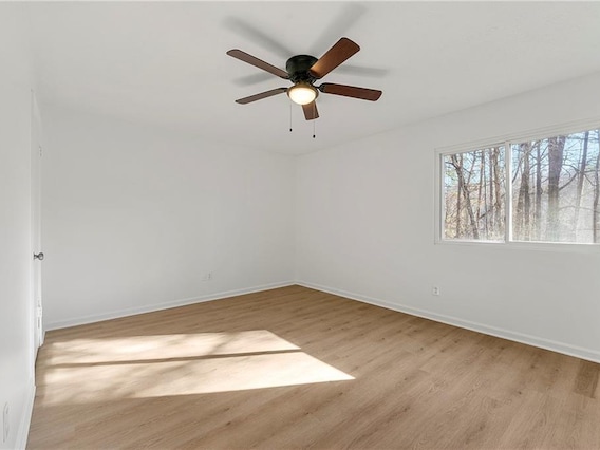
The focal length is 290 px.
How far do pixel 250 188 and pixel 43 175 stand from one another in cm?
271

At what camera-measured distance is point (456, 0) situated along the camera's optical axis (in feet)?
5.67

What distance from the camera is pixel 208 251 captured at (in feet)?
15.0

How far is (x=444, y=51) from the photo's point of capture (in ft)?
7.28

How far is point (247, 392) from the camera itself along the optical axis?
2.09 m

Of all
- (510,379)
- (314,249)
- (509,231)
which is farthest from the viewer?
(314,249)

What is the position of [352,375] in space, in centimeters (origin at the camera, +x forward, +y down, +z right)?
(231, 121, 42)

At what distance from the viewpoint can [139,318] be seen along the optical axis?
365 centimetres

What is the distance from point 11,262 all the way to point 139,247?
258cm

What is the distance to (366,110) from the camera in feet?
11.1

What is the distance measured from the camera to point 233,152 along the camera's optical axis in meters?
4.83

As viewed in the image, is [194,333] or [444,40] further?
[194,333]

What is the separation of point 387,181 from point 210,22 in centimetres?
298

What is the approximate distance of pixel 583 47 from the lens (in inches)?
85.0

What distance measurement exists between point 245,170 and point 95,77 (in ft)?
8.39

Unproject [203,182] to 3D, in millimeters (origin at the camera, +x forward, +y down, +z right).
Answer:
(4494, -664, -1501)

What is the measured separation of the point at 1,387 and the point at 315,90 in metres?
2.46

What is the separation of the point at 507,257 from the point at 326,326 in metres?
2.09

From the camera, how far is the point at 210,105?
10.5 feet

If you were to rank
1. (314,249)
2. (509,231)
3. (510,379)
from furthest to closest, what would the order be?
(314,249) → (509,231) → (510,379)

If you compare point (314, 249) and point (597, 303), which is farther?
point (314, 249)

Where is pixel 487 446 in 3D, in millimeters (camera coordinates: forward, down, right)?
(1599, 1227, 1040)

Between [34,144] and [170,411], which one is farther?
[34,144]
